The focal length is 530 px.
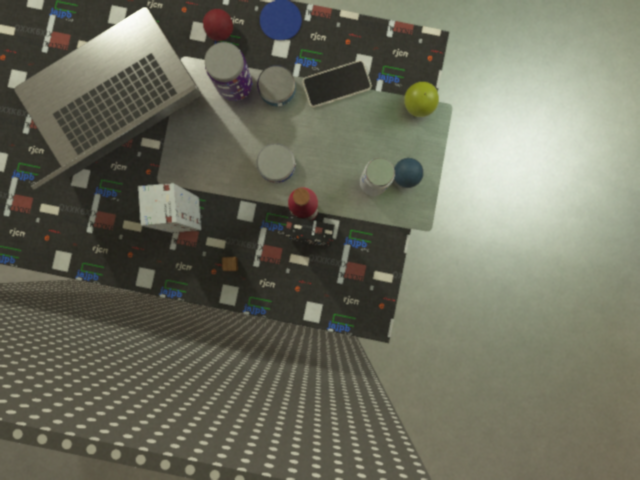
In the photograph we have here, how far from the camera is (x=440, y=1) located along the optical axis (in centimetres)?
211.9

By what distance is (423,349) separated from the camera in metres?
2.051

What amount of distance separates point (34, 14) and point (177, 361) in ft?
2.841

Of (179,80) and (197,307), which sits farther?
(197,307)

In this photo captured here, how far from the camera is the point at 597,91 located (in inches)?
82.68

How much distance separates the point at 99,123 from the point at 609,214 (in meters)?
1.856

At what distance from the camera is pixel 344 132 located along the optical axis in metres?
1.210

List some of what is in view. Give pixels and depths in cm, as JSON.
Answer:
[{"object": "can", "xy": [276, 85], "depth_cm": 118.0}, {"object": "coaster", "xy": [280, 20], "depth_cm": 121.9}]

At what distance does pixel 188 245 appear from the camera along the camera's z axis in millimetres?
1198

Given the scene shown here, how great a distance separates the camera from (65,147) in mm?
1197

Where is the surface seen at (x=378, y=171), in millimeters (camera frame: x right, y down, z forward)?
(118, -138, 1069)

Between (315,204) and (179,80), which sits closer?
(315,204)

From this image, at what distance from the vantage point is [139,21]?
1.211 meters

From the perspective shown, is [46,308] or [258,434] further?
[46,308]

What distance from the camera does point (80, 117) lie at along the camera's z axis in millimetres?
1199

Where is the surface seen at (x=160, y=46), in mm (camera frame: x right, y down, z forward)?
(-363, -440, 1208)

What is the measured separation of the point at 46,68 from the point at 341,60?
67.0 cm

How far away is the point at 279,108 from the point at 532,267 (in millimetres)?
1318
